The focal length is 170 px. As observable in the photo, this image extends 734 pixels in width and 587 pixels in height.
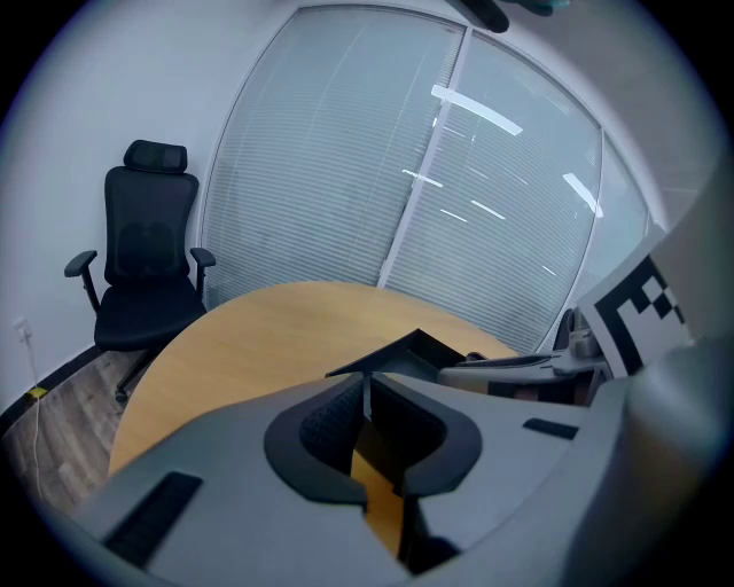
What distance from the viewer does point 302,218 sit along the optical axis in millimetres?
700

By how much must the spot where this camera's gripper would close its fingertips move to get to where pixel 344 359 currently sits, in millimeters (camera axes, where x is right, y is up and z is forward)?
(-42, -57, 160)

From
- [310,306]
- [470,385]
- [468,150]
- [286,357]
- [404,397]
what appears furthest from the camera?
[468,150]

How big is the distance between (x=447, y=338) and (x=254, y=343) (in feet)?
1.575

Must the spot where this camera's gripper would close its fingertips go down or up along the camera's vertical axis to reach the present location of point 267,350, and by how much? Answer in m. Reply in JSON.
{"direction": "down", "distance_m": 0.033}

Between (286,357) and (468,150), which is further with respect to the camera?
(468,150)

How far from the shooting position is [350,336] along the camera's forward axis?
0.335 meters

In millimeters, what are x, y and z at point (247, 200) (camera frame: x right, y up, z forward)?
(-576, 447, 690)

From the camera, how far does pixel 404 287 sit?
75.0 cm

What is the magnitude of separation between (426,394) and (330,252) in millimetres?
722

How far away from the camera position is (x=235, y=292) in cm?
85.8

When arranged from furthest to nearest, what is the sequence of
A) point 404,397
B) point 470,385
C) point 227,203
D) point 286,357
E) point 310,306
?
point 227,203 → point 310,306 → point 286,357 → point 470,385 → point 404,397

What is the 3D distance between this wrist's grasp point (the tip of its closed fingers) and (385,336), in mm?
276

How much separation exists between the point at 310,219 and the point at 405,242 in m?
0.418

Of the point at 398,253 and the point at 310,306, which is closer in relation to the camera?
the point at 310,306

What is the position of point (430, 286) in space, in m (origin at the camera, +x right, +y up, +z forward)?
(0.288, 0.025, 0.737)

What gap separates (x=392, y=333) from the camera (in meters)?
0.404

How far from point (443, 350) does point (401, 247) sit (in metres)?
0.498

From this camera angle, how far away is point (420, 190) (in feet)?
2.002

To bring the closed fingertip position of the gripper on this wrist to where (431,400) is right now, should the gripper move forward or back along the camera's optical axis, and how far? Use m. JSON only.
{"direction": "back", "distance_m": 0.043}

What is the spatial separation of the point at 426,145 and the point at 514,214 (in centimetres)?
49.0

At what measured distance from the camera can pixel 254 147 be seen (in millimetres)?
603

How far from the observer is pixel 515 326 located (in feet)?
2.477

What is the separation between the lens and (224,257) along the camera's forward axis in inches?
31.35

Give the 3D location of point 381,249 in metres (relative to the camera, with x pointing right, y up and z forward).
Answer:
(0.067, 0.178, 0.712)

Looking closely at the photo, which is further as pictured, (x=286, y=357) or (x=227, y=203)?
(x=227, y=203)

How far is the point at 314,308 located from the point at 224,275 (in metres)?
0.838
